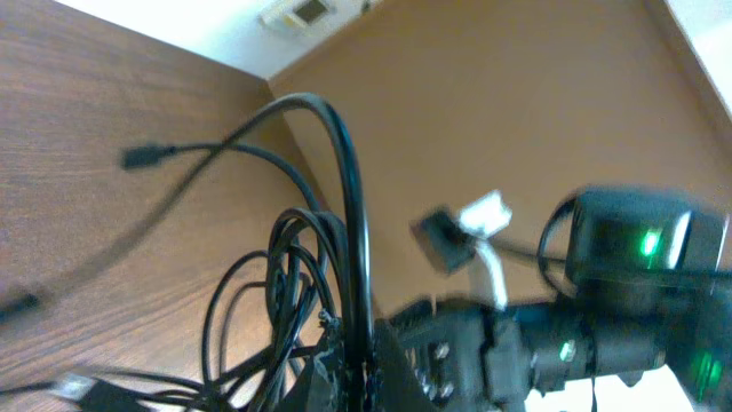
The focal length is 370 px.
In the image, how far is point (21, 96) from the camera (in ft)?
1.23

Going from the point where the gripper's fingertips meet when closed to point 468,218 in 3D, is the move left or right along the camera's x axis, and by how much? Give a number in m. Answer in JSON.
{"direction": "right", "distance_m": 0.070}

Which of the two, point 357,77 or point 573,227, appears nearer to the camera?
point 573,227

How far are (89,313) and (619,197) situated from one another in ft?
1.45

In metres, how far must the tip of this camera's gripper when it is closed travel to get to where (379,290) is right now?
0.87

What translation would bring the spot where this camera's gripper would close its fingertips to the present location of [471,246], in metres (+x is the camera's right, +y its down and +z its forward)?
(0.070, -0.007, 0.151)

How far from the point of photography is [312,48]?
91.5 cm

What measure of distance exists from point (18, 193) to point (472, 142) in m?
0.76

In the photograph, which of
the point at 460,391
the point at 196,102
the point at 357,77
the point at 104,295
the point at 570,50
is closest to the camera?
the point at 460,391

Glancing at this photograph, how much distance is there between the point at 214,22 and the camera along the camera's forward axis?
651mm

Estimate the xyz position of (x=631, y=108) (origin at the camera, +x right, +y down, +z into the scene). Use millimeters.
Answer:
(530, -197, 735)

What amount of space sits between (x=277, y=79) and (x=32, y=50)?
0.58 meters

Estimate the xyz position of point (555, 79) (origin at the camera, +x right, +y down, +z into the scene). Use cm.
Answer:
(39.3, -26.6, 77.1)

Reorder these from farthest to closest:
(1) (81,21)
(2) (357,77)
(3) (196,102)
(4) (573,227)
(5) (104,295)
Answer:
(2) (357,77), (3) (196,102), (1) (81,21), (5) (104,295), (4) (573,227)

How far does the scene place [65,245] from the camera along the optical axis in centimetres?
35.0

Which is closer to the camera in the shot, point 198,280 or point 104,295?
point 104,295

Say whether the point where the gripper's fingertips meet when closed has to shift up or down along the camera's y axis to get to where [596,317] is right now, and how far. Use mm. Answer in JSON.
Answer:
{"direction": "down", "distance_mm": 36}

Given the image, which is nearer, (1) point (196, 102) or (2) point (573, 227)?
(2) point (573, 227)

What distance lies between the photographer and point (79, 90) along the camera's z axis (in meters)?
0.44

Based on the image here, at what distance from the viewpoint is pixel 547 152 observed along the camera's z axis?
794 millimetres

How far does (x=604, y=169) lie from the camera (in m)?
0.77

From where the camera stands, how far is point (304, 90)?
93.7 centimetres

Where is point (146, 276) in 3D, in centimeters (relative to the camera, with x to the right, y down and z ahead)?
(-24.5, 7.8, 41.1)

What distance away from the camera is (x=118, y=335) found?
35.6 centimetres

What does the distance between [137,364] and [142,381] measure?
0.02m

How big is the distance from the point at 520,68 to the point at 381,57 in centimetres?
31.2

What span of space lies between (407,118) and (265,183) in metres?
0.36
